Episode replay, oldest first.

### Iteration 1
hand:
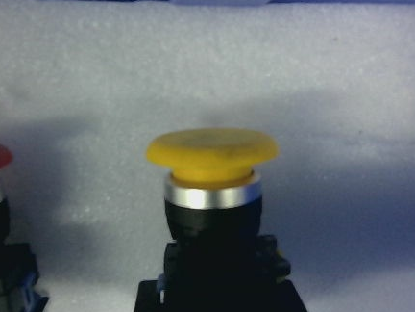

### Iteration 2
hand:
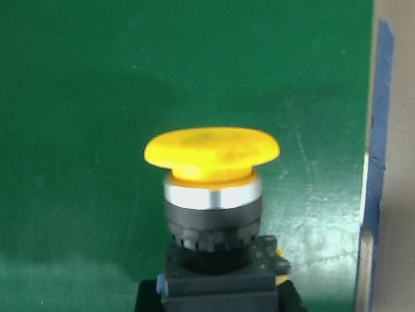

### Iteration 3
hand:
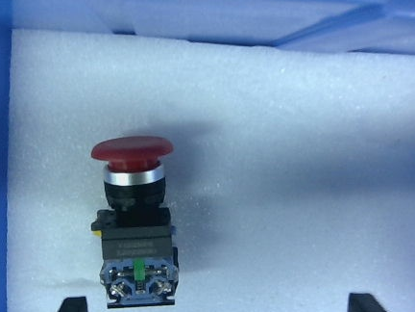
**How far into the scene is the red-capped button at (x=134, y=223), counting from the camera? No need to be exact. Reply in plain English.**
It's 21 cm away.

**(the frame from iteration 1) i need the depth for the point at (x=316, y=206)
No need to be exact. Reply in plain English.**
17 cm, roughly.

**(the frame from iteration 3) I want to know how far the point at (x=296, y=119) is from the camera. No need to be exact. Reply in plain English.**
Estimated at 24 cm.

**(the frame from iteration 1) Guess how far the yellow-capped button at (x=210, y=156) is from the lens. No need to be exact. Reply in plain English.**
The yellow-capped button at (x=210, y=156) sits about 13 cm away.

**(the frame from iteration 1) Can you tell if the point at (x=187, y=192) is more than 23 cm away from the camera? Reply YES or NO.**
NO

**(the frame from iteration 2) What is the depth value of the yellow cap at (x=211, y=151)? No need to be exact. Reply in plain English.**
Roughly 12 cm from the viewpoint.

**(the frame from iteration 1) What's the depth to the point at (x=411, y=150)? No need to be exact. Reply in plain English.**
17 cm, roughly.

